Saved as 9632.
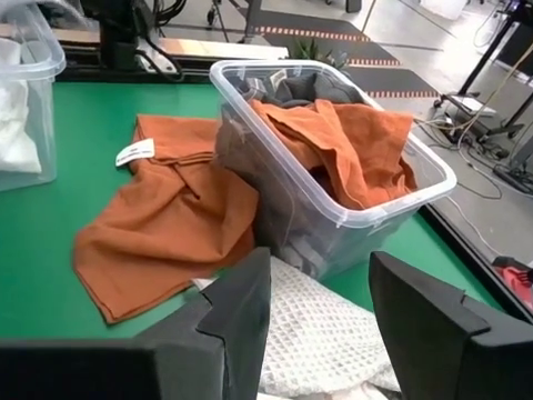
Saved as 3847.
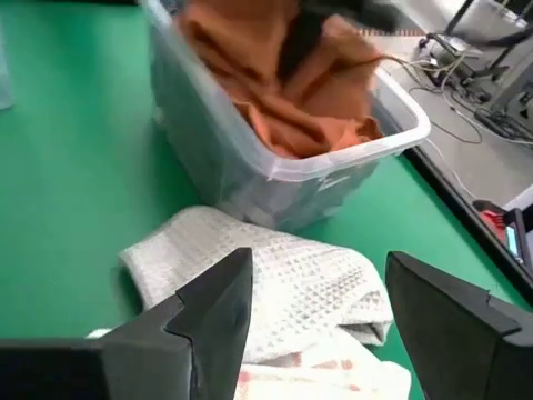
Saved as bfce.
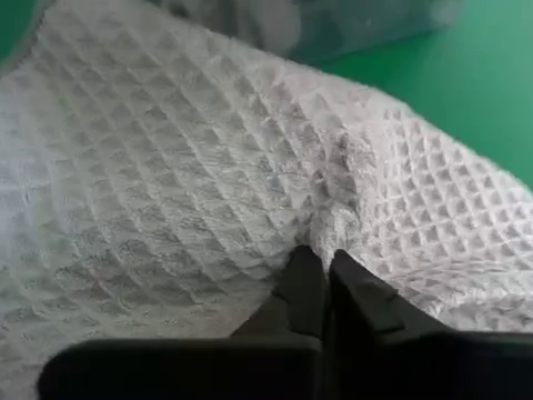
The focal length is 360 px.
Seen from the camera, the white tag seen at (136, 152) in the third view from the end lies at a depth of 46.6 centimetres.
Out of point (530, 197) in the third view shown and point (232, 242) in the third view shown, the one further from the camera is point (530, 197) in the third view shown.
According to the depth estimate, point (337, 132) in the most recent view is 12.2 centimetres from the camera.
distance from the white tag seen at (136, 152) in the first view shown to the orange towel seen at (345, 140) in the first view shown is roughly 26.8 centimetres
